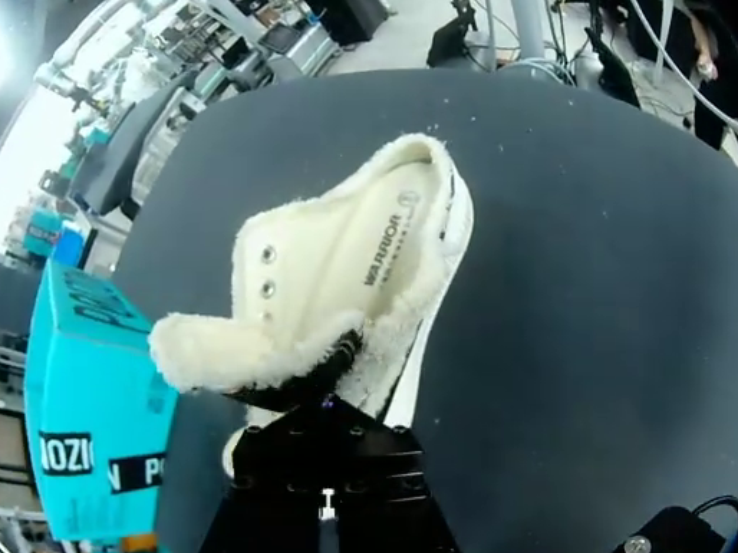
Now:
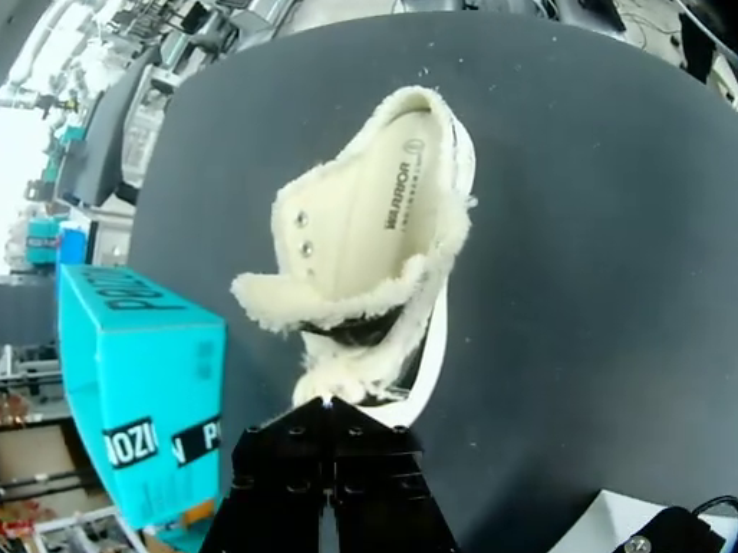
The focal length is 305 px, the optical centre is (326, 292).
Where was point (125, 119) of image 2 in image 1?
[147, 135]
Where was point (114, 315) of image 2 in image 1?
[74, 320]
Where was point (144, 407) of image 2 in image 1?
[86, 422]
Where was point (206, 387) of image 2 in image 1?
[154, 420]
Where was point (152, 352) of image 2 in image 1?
[104, 369]
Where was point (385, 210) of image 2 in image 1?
[366, 264]
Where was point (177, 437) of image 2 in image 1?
[115, 462]
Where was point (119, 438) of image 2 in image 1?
[54, 445]
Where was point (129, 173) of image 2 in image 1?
[138, 190]
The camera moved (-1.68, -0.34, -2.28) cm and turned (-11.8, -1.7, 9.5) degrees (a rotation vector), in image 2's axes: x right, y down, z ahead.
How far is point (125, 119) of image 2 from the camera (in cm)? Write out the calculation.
In image 1: (147, 135)
Lens distortion: too large to triangulate
Depth by eye ≈ 82.0 cm
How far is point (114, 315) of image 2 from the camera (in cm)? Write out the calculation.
In image 1: (74, 320)
Lens distortion: too large to triangulate
Depth by eye ≈ 25.7 cm
